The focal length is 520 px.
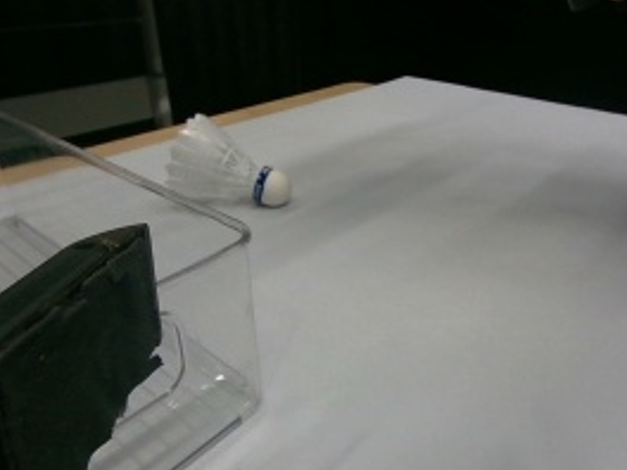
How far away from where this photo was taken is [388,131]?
51.5 cm

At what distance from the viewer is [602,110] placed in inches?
23.28

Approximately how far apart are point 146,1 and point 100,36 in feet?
0.842

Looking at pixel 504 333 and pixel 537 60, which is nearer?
pixel 504 333

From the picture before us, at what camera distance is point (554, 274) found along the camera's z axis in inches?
11.08

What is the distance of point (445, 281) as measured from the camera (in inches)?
11.01

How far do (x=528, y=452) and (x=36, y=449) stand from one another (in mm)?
169

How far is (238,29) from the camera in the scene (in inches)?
89.92

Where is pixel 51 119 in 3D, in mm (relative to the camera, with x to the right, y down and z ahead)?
(-915, -406, 1879)

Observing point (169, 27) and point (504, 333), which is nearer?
point (504, 333)

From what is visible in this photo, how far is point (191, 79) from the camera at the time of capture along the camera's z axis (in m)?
2.257

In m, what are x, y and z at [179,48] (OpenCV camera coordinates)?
(-0.553, -0.778, 2.184)

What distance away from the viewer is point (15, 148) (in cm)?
30.5

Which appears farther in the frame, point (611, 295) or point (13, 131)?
point (13, 131)

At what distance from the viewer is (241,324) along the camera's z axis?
18.0cm

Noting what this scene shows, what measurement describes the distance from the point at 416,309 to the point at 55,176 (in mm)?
198

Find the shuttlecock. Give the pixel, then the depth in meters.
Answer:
(224, 169), 0.354 meters

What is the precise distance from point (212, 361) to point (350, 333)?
0.085 metres
